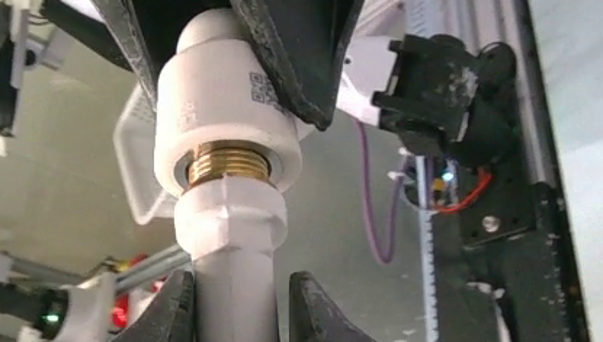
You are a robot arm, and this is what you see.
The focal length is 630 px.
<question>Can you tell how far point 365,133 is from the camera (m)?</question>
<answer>Its depth is about 0.755 m.</answer>
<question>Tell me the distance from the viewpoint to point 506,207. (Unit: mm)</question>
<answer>The depth is 567 mm.</answer>
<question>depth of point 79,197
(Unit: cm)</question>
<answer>Roughly 198.3 cm.</answer>
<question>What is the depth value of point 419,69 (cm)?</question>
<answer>About 51.9 cm.</answer>
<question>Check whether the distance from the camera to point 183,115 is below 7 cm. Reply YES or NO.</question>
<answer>NO</answer>
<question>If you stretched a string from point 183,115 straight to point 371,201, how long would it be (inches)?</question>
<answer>22.2 in or so.</answer>
